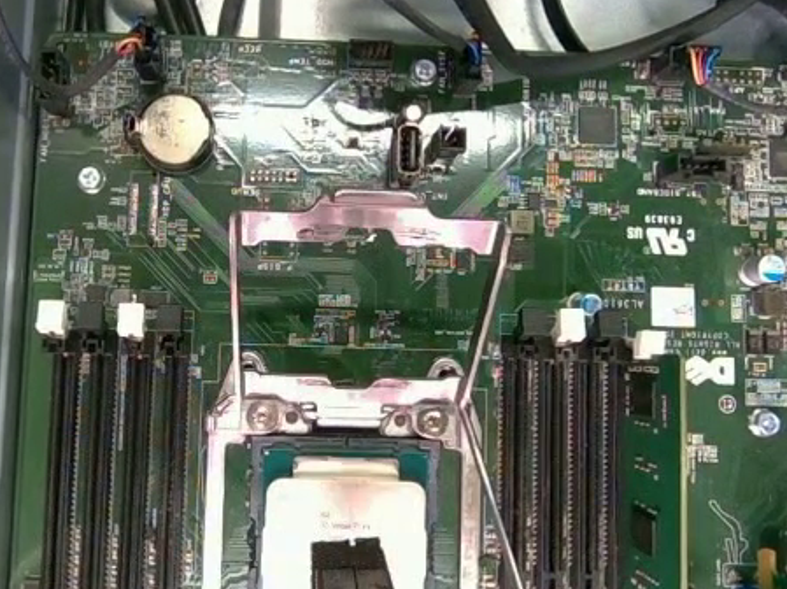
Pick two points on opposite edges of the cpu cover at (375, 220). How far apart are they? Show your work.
Real span ≈ 5.5 cm
Edges: (241, 215), (497, 225)
Apparent span = sqrt((497 - 241)^2 + (225 - 215)^2) = 256 px
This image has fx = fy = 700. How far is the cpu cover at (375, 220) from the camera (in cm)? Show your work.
Depth = focal length * real span / apparent span = 700 * 5.5 / 256 = 15.0 cm
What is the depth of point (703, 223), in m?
0.203
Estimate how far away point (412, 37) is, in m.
0.216
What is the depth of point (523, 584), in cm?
19.0
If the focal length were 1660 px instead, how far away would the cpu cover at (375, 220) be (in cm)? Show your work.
Depth = focal length * real span / apparent span = 1660 * 5.5 / 256 = 35.7 cm
